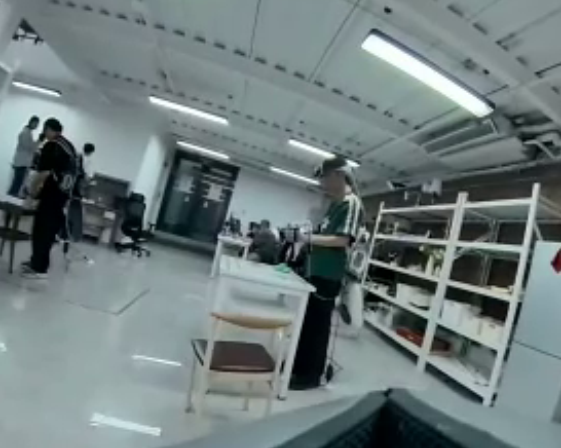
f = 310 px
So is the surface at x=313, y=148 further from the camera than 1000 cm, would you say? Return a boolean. false
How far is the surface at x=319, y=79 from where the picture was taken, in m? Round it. approx. 3.52 m
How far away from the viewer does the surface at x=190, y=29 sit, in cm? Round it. approx. 329 cm
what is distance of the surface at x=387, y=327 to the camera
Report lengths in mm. approx. 3745 mm
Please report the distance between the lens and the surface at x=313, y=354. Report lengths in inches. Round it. approx. 84 in
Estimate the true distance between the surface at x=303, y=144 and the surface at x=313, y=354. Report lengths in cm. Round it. approx. 357 cm
